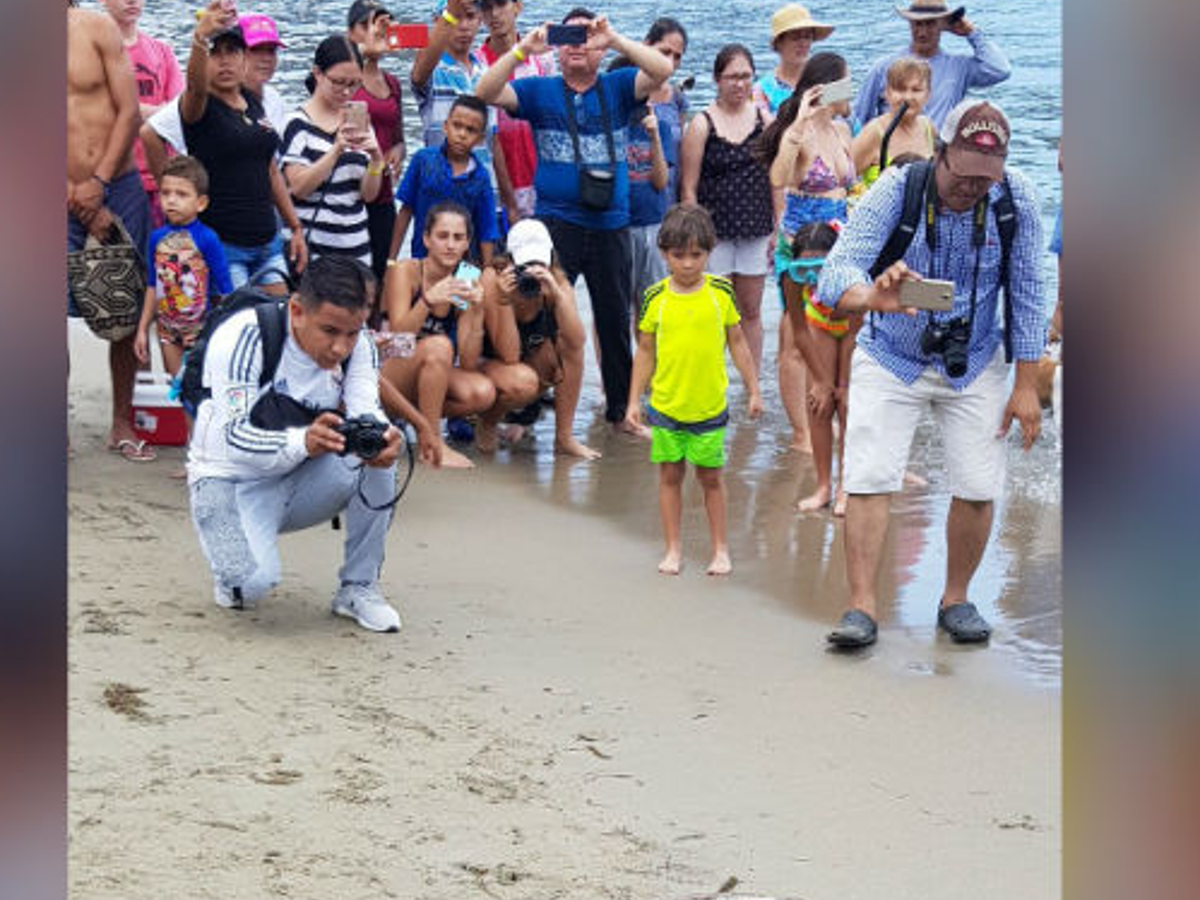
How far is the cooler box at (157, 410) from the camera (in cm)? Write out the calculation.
Endpoints: (160, 372), (160, 448)
Real size: about 32.4 cm
Apparent size = 448 - 372 = 76 px
Focal length: about 2000 px
Distance = focal length * real size / apparent size = 2000 * 32.4 / 76 = 852.6 cm
